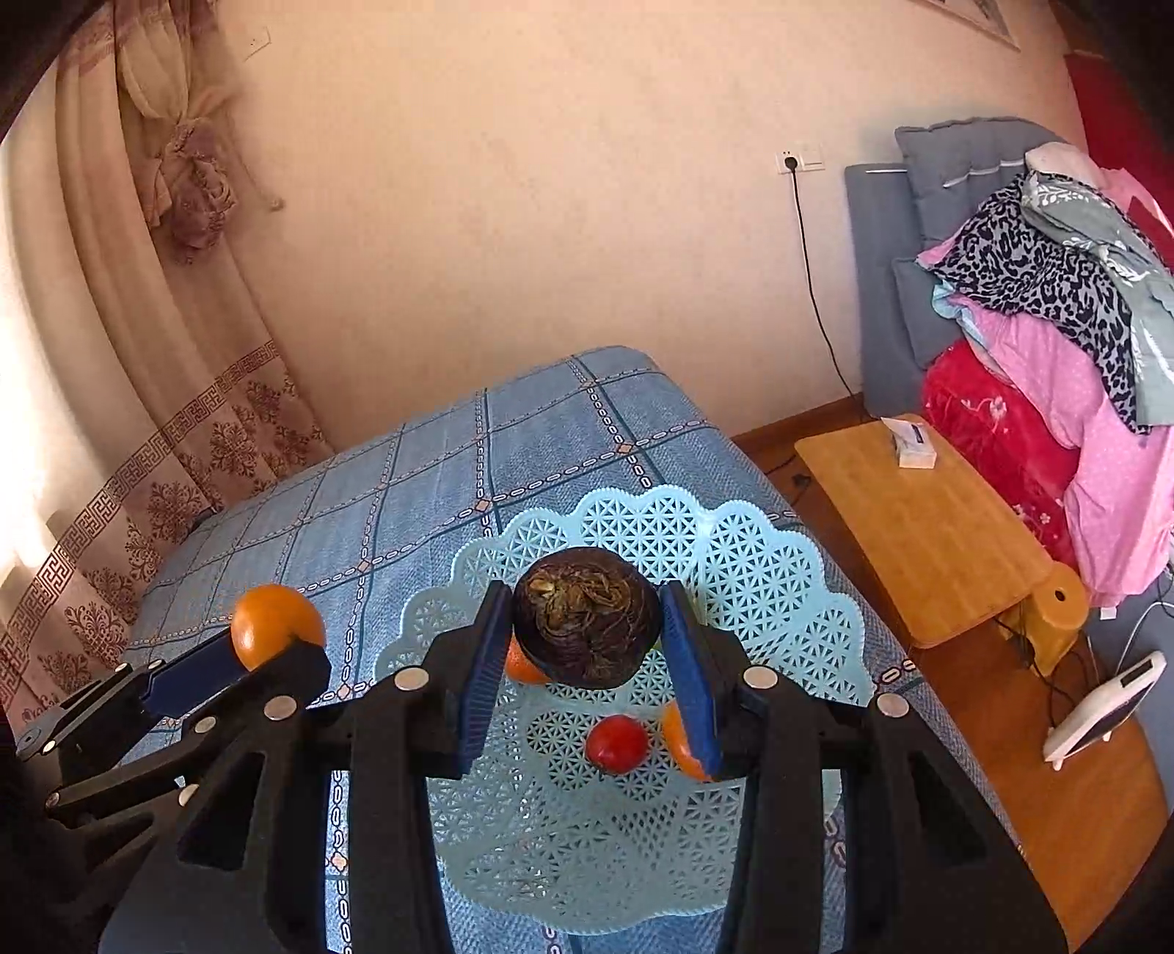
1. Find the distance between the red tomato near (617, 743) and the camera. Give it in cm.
16.7cm
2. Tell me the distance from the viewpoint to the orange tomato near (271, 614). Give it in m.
0.114m
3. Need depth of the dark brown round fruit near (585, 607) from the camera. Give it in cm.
11.0cm
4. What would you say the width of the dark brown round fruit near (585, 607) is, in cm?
3.9cm
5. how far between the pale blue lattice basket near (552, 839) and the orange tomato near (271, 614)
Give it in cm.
14.3cm
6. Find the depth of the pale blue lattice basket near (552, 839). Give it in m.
0.147m
